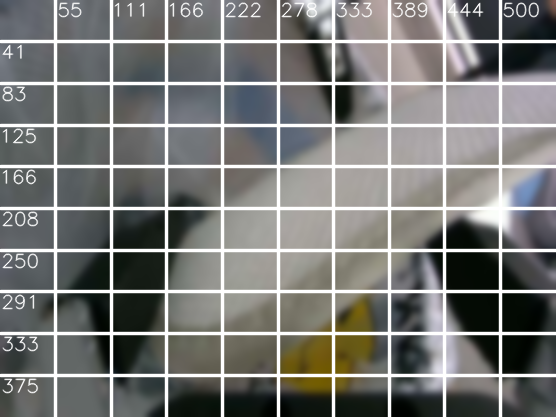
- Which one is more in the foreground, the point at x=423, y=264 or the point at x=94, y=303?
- Going with the point at x=94, y=303.
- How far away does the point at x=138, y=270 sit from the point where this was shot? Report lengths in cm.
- That's 8.2 centimetres.
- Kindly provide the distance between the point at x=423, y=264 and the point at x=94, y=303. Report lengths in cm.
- Estimated: 17.3 centimetres.
